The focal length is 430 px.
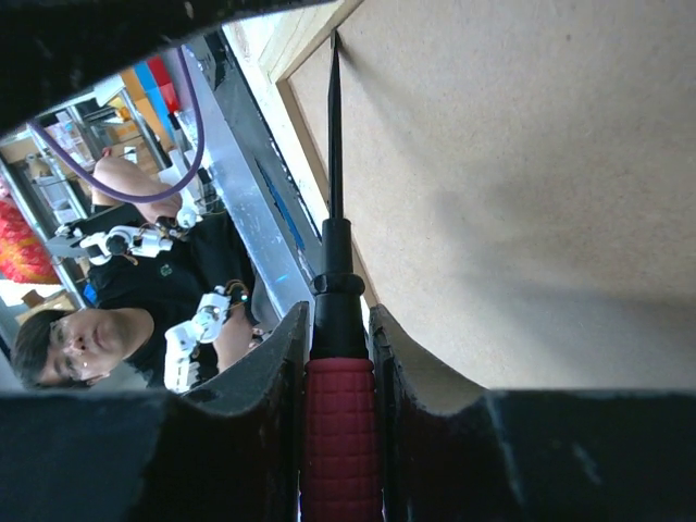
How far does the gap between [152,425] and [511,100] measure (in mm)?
93

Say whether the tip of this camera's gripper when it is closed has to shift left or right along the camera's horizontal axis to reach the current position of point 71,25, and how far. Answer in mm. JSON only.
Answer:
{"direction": "left", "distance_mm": 42}

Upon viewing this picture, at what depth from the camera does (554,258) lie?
105 millimetres

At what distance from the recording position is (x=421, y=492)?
2.58 inches

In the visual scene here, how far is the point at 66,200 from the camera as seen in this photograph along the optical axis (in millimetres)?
3117

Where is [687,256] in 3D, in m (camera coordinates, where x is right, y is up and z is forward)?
(0.061, 0.001, 0.075)

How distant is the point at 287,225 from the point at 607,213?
323 millimetres

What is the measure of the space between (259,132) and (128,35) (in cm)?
26.6

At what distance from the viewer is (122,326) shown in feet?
3.327

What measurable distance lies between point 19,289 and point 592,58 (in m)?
3.913

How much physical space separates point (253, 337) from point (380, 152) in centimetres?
97.1

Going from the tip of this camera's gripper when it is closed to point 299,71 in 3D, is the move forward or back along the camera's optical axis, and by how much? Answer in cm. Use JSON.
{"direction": "forward", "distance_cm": 4.2}

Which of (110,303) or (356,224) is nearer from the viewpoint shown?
(356,224)

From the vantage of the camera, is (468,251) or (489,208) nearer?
(489,208)

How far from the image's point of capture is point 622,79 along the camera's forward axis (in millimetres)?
71

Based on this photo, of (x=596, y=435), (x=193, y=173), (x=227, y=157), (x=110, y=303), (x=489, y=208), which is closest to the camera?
(x=596, y=435)

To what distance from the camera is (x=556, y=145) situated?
0.291ft

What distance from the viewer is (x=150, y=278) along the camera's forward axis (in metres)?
1.093

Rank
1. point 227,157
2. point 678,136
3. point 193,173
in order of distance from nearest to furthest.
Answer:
1. point 678,136
2. point 193,173
3. point 227,157

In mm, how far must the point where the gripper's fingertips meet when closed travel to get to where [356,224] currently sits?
76

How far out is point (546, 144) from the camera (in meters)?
0.090

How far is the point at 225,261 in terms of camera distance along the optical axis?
1.138 metres

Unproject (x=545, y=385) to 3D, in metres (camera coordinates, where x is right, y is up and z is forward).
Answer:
(0.063, -0.039, 0.134)

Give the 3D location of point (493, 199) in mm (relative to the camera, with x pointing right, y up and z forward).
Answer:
(40, 17, 114)

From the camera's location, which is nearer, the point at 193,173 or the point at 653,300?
the point at 653,300

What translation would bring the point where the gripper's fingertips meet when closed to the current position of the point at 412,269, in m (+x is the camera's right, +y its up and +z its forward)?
(0.030, 0.015, 0.033)

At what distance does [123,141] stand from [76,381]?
103.75 inches
